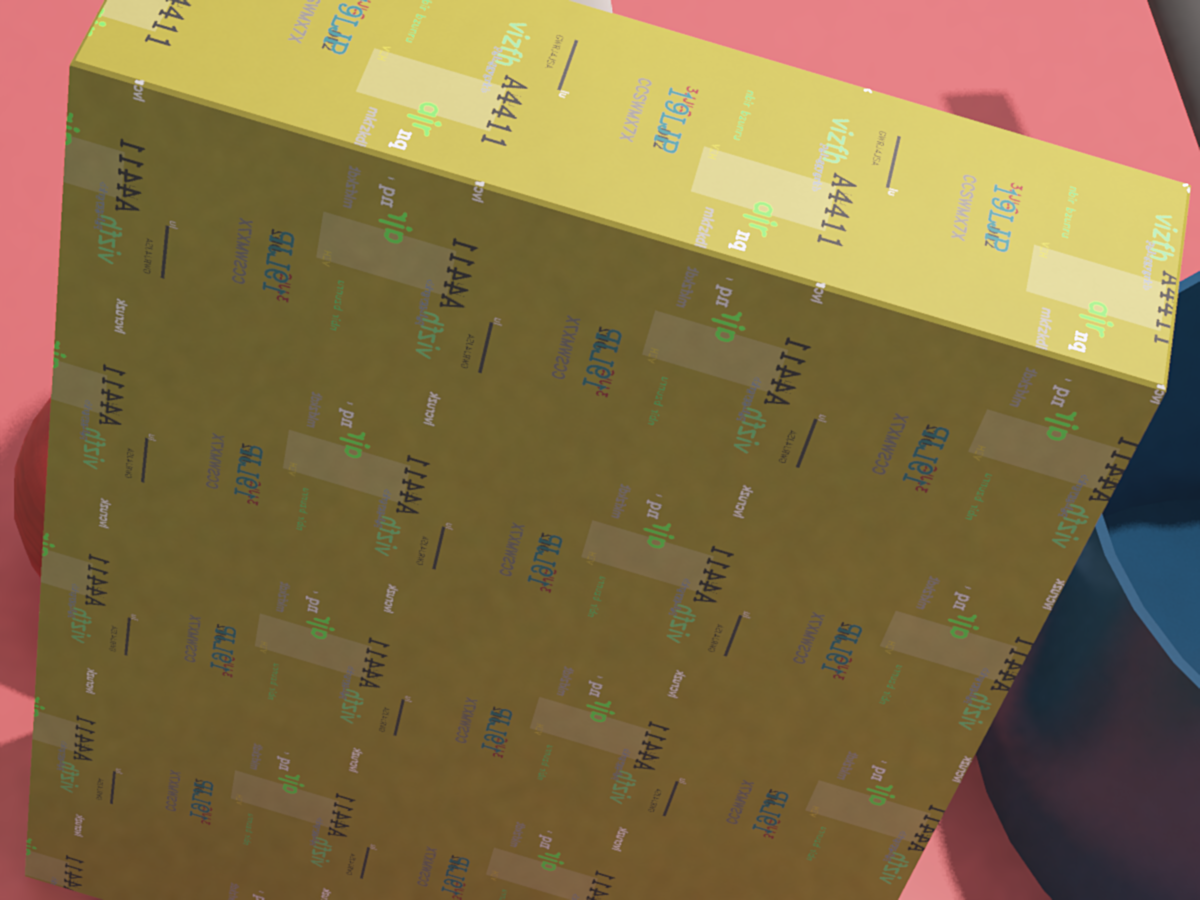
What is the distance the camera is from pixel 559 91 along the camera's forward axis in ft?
1.739

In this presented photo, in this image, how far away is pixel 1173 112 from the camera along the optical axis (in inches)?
39.84

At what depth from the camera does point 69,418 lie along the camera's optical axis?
0.587 metres

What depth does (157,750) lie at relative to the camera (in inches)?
26.53

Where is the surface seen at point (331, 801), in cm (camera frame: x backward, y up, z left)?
(-67.3, -8.4, 6.5)

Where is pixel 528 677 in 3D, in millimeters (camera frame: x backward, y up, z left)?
(-619, -50, 16)

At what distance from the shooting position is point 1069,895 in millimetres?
780

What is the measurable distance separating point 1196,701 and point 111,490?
0.278 m

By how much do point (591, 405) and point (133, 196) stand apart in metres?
0.097

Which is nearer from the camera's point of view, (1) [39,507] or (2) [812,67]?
(1) [39,507]

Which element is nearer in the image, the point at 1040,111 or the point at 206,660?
the point at 206,660

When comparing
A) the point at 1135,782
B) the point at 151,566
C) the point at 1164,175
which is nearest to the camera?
the point at 151,566

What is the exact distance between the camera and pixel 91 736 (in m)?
0.676

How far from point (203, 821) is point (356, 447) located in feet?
0.520

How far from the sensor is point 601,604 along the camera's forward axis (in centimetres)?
59.4

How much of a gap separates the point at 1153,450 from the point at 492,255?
0.387 m

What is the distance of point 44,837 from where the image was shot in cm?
71.6

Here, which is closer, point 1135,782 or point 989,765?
point 1135,782

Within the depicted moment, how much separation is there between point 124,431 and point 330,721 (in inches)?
3.87

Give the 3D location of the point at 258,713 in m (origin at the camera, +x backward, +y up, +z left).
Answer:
(-0.653, -0.061, 0.080)

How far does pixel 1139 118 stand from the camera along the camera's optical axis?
1.006 metres

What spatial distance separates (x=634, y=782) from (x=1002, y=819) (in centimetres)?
19.5

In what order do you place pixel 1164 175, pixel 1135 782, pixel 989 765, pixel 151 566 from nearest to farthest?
pixel 151 566 < pixel 1135 782 < pixel 989 765 < pixel 1164 175
